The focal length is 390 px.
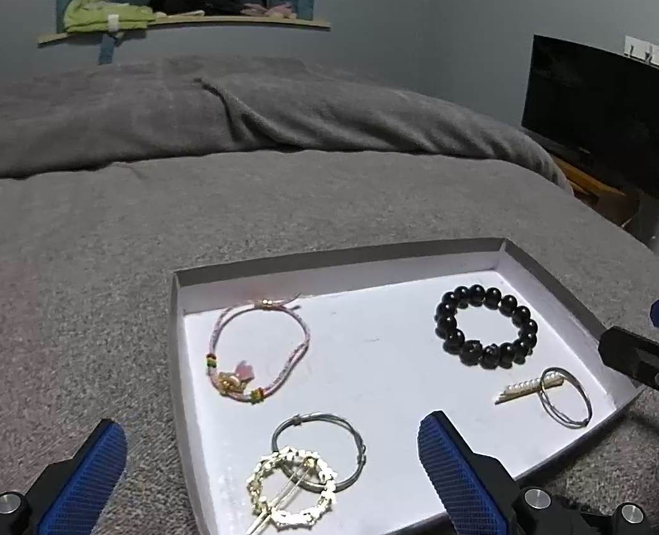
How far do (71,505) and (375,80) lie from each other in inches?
49.37

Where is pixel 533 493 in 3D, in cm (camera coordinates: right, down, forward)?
(4.8, 4.8, 6.7)

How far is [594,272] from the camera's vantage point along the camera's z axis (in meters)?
0.389

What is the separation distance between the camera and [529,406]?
0.215 m

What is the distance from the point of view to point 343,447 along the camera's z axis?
181 mm

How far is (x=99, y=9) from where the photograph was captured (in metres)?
1.423

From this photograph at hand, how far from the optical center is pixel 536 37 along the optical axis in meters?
1.253

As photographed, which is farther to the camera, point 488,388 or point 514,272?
point 514,272

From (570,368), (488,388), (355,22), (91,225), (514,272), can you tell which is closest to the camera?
(488,388)

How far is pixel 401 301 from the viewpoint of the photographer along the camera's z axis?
293 millimetres

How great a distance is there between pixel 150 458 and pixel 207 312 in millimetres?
115

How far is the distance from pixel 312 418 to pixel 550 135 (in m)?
1.616

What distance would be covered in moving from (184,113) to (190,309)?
0.456 metres

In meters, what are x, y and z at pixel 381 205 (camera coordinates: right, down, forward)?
(0.063, -0.075, 0.460)

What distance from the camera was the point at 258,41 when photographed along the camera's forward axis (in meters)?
1.886

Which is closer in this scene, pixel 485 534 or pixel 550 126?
pixel 485 534

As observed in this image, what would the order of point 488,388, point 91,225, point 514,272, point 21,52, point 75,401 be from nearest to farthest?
point 75,401
point 488,388
point 514,272
point 91,225
point 21,52

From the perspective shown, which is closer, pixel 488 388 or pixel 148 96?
pixel 488 388

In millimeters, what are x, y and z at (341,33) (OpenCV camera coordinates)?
(120, -1410, 2020)

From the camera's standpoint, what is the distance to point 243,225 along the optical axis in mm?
378

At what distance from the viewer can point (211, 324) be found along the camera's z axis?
246mm

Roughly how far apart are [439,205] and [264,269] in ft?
1.004

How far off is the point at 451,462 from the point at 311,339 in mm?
167
